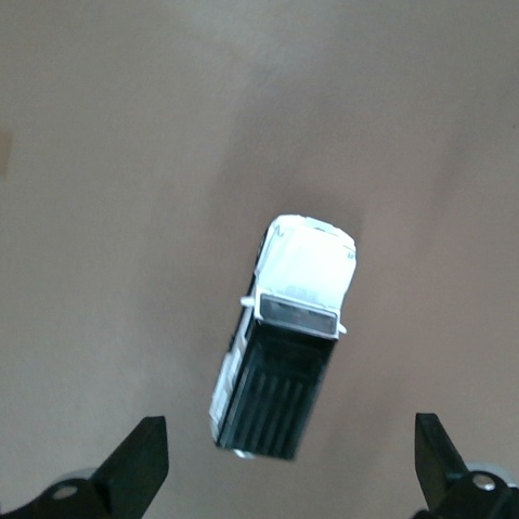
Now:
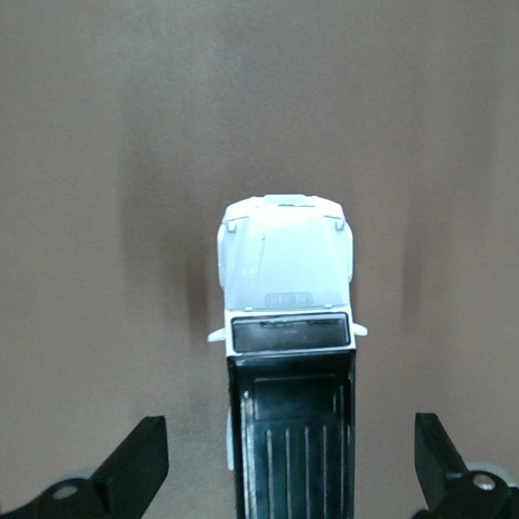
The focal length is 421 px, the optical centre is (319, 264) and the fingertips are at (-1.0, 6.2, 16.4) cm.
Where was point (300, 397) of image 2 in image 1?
[292, 359]
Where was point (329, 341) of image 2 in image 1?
[321, 329]
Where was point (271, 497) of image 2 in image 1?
[250, 423]
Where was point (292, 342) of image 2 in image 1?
[297, 322]
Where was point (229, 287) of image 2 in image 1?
[265, 271]
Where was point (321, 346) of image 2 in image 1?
[315, 330]
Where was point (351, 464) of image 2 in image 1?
[309, 417]
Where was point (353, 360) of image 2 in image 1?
[334, 345]
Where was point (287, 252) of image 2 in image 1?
[311, 262]
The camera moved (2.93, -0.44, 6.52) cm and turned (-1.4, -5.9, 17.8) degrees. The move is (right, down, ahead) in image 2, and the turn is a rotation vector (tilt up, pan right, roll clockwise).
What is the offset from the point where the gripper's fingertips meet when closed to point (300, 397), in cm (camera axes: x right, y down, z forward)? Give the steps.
Match in image 1: (292, 359)
Lens distortion: small
Without the rotation = (292, 359) rotated by (1.4, 5.9, -17.8) degrees = (363, 346)
Shift in x = 363 − 300 = 63 px
Pixels from centre = 363 − 319 = 44 px
Depth = (focal length × move right − pixels from centre × move ahead) / shift = (421 × 2.93 − 44 × 6.52) / 63 = (1233.53 − 286.88) / 63 = 946.65 / 63 = 15.0 cm
Right of the camera = (x − centre x) × depth / focal length = (300 − 319) × 15.0 / 421 = -0.7 cm
Down from the camera = (y − centre y) × depth / focal length = (397 − 264) × 15.0 / 421 = 4.7 cm
Offset = (right, down, depth) − fingertips = (-0.7, 4.7, 15.0) − (-1.0, 6.2, 16.4) = (0.3, -1.5, -1.4) cm
If I closed now, would that point be between the fingertips? maybe
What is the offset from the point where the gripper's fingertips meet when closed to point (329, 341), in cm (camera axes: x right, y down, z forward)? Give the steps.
Match in image 1: (321, 329)
Lens distortion: small
Without the rotation = (321, 329) rotated by (1.4, 5.9, -17.8) degrees = (382, 309)
Shift in x = 382 − 329 = 53 px
Pixels from centre = 382 − 319 = 63 px
Depth = (focal length × move right − pixels from centre × move ahead) / shift = (421 × 2.93 − 63 × 6.52) / 53 = (1233.53 − 410.76) / 53 = 822.77 / 53 = 15.5 cm
Right of the camera = (x − centre x) × depth / focal length = (329 − 319) × 15.5 / 421 = 0.4 cm
Down from the camera = (y − centre y) × depth / focal length = (341 − 264) × 15.5 / 421 = 2.8 cm
Offset = (right, down, depth) − fingertips = (0.4, 2.8, 15.5) − (-1.0, 6.2, 16.4) = (1.4, -3.4, -0.9) cm
If I closed now, would that point be between the fingertips? no
